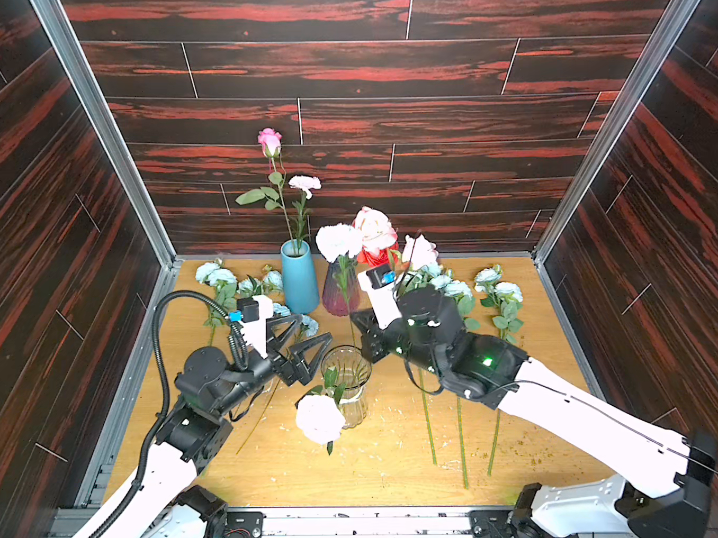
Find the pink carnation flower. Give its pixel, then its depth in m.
(308, 183), 0.892 m
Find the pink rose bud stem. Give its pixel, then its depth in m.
(270, 139), 0.860 m
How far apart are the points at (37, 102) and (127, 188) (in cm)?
31.1
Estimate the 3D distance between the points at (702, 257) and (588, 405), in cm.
49.2
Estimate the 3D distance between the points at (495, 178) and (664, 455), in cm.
80.1
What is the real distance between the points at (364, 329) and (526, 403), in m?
0.231
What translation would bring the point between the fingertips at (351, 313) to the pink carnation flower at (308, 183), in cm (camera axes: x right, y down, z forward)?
-9.1, -28.9, 20.8
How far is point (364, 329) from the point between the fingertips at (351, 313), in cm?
10.9
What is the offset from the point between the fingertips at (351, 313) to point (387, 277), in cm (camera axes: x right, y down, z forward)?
4.6, -5.8, -12.3
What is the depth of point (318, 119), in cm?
90.1
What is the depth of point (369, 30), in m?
0.757
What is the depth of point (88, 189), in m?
0.877
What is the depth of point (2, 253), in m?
0.645
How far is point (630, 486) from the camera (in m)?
0.497
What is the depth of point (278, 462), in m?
0.845
